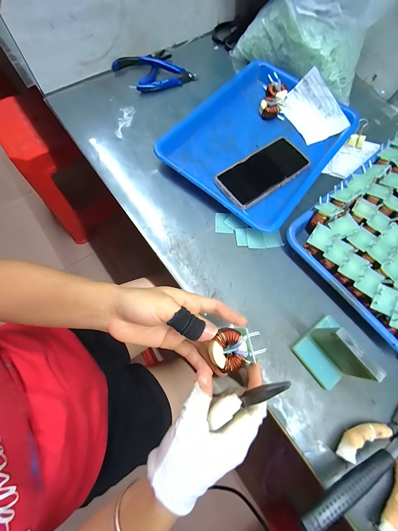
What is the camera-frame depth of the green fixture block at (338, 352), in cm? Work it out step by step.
Opposite edges: (321, 317), (381, 381)
True span across the view: about 11.0 cm
Span in the image = sqrt((381 - 321)^2 + (381 - 317)^2) = 88 px
Focal length: about 220 px
Depth = focal length * true span / span in the image = 220 * 11.0 / 88 = 27.5 cm
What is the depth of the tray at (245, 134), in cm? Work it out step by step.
Opposite edges: (298, 79), (208, 195)
True span across the view: about 26.6 cm
Span in the image = sqrt((298 - 208)^2 + (195 - 79)^2) = 147 px
Depth = focal length * true span / span in the image = 220 * 26.6 / 147 = 39.8 cm
